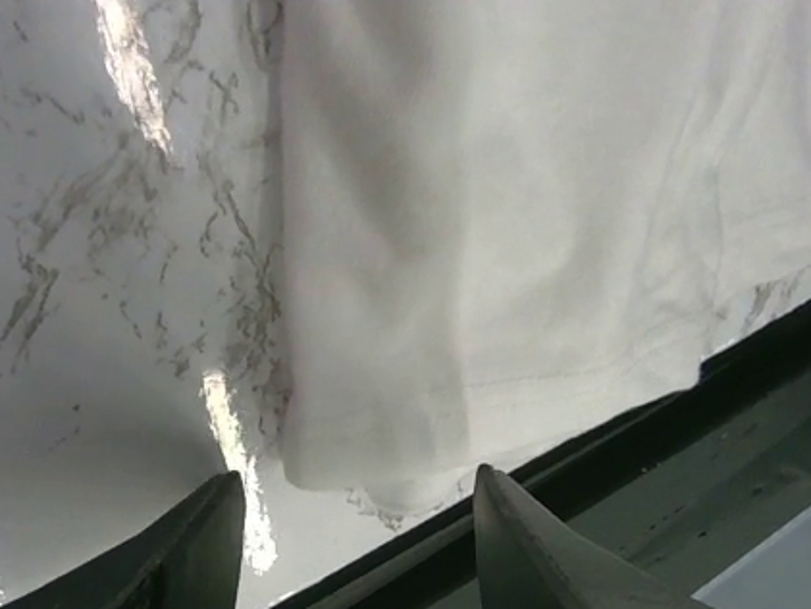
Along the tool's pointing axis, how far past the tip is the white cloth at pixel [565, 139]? 1.6 in
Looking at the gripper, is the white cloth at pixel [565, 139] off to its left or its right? right
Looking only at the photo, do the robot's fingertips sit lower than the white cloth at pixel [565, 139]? yes
